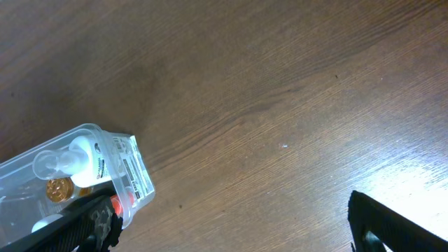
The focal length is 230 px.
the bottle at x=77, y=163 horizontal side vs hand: left
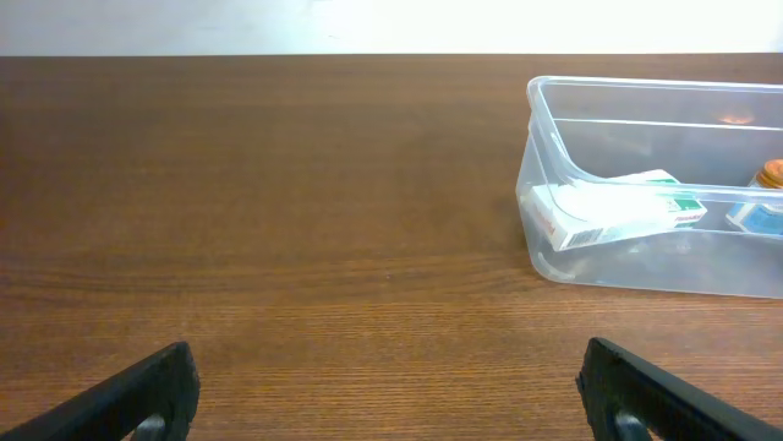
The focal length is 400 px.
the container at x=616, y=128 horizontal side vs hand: right
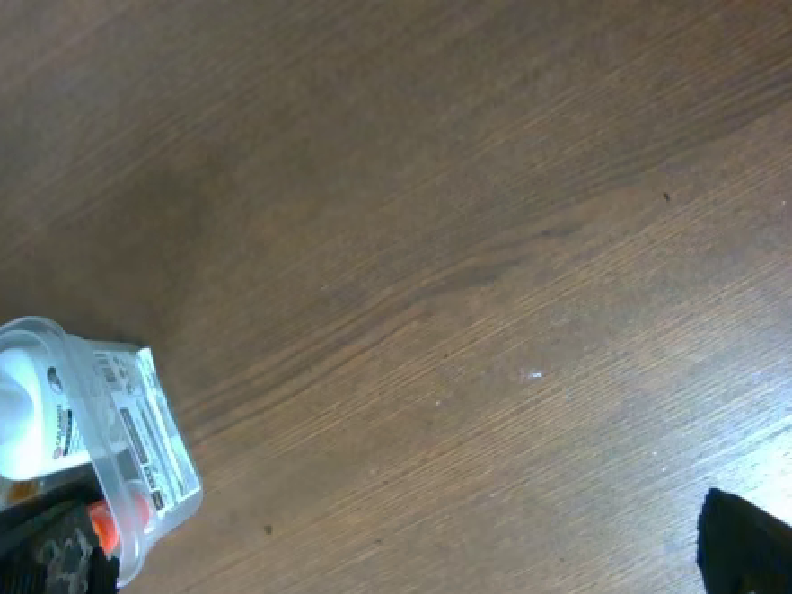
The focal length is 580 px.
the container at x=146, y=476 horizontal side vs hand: left
